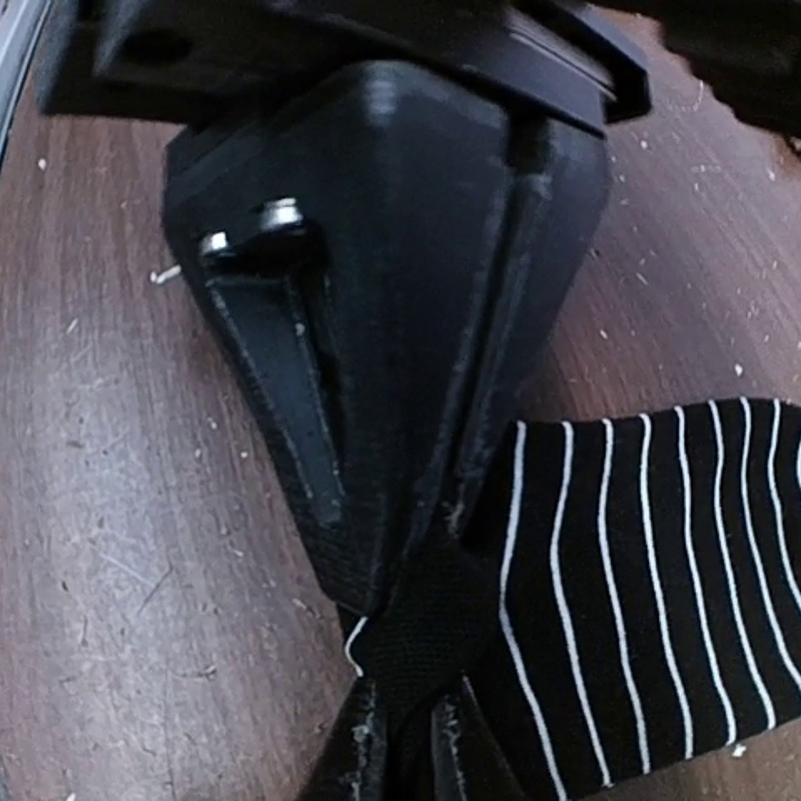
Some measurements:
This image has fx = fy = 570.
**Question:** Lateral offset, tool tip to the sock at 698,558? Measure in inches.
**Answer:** Just about 2.6 inches right.

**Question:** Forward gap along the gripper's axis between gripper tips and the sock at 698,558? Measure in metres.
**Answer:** Still 0.026 metres.

